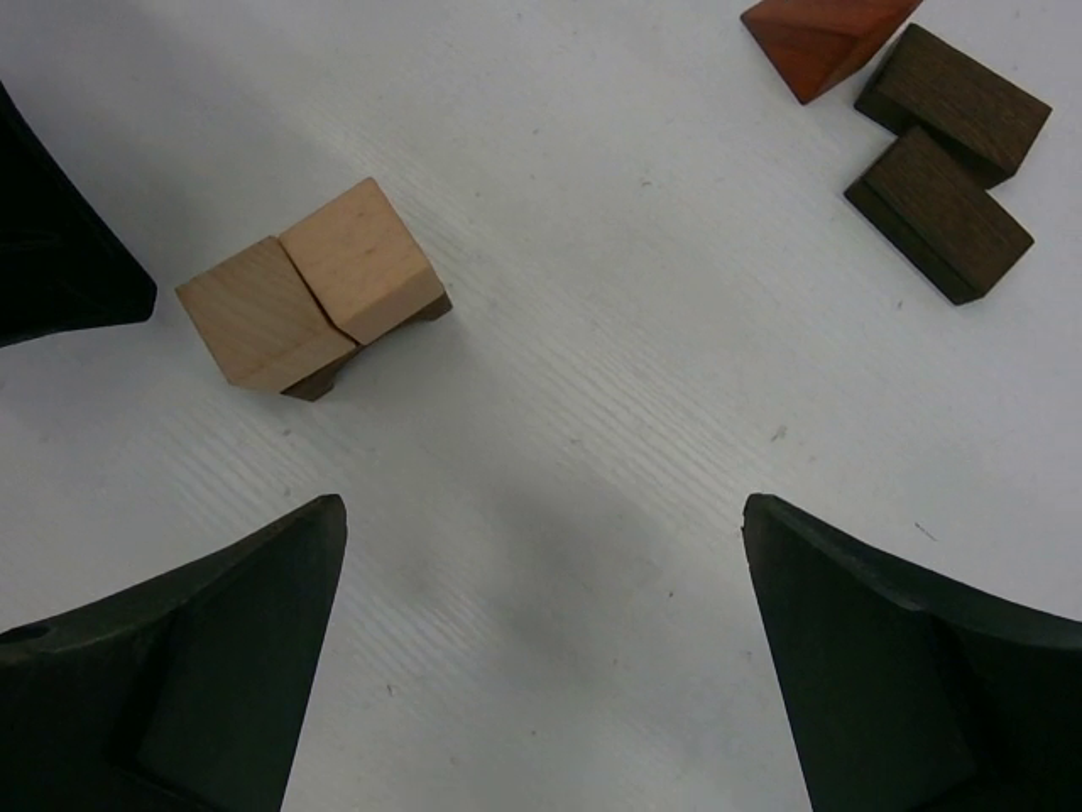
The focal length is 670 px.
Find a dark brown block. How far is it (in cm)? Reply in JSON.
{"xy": [983, 117], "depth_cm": 23.0}
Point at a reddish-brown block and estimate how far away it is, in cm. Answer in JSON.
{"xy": [817, 41], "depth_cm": 21.8}
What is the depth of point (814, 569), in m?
0.110
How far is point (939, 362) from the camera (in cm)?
23.7
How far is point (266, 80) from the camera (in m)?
0.229
